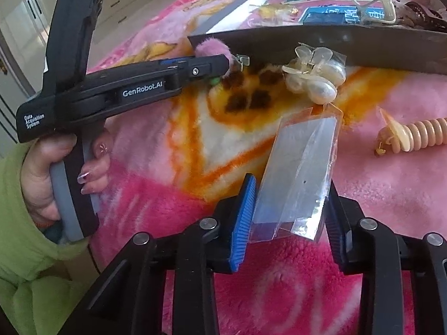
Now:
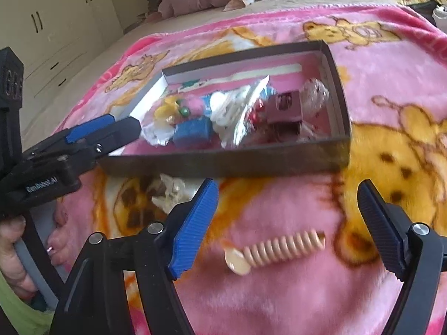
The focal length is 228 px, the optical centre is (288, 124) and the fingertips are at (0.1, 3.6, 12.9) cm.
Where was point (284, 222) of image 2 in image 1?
[435, 108]
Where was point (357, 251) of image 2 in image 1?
out of view
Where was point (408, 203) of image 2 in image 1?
out of view
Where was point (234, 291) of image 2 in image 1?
[379, 181]
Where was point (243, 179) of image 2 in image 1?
[380, 69]
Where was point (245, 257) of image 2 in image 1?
[406, 132]
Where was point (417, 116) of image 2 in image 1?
out of view
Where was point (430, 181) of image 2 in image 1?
out of view
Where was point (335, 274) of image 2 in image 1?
out of view
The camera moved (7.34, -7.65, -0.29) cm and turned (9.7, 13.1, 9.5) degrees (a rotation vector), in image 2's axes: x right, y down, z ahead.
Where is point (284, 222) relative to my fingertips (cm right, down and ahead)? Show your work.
In image 1: (435, 108)
Lens distortion: too large to triangulate
Depth by eye ≈ 16.7 cm
Right of the camera ≈ -0.3 cm
Down from the camera ≈ 7.7 cm
From the fingertips = (right, down, depth) - fingertips = (-0.3, 7.7, 16.7) - (0.1, 3.6, 12.9) = (-0.4, 4.1, 3.8) cm
Between the fingers? no
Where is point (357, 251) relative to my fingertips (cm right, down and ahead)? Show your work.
In image 1: out of view, so can't triangulate
Depth by eye ≈ 14.0 cm
Right of the camera ≈ 5.0 cm
Down from the camera ≈ 9.2 cm
From the fingertips = (right, down, depth) - fingertips = (5.0, 9.2, 14.0) - (0.1, 3.6, 12.9) = (4.9, 5.6, 1.1) cm
Between the fingers? no
